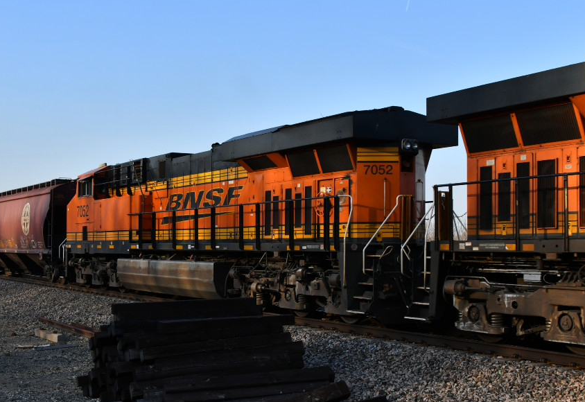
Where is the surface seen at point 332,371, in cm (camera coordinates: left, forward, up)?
(-42, 646, -178)

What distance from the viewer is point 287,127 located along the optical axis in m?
11.7

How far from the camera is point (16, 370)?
790 centimetres

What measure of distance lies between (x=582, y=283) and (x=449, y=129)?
4687 millimetres

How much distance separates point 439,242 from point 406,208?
2.07 metres

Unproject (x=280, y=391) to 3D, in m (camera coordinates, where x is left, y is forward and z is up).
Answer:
(0.12, 5.92, -1.83)

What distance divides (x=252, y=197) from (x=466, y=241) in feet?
18.3

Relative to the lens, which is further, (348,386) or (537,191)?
(537,191)

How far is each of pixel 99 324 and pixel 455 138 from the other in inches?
294

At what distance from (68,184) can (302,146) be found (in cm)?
1344

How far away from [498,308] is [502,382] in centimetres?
166

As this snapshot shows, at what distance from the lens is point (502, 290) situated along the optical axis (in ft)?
25.6

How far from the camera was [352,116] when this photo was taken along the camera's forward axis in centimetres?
1040

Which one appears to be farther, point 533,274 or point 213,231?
point 213,231

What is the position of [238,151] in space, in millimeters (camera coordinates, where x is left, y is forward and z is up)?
(1121, 12774, 1019)

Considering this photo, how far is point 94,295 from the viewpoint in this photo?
1610 cm

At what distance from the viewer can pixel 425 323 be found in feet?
32.9

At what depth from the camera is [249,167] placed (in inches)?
509

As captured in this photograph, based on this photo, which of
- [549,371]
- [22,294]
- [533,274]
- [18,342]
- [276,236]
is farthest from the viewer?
[22,294]

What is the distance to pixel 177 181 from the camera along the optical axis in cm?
1555

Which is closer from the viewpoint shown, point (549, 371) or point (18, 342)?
point (549, 371)

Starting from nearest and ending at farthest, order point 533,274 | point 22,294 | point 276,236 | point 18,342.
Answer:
point 533,274, point 18,342, point 276,236, point 22,294

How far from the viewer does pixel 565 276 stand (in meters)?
7.42
